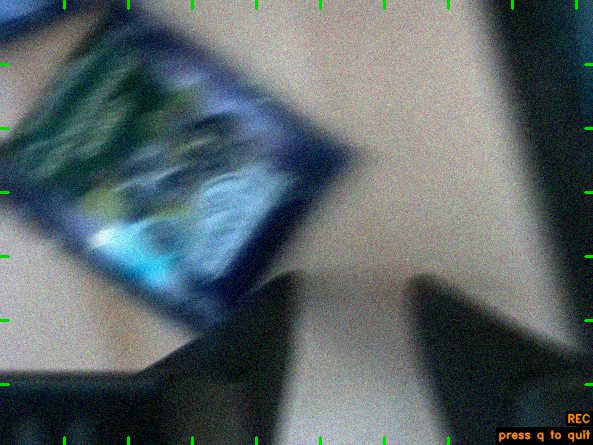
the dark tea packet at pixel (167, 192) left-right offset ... 49 millimeters to the left
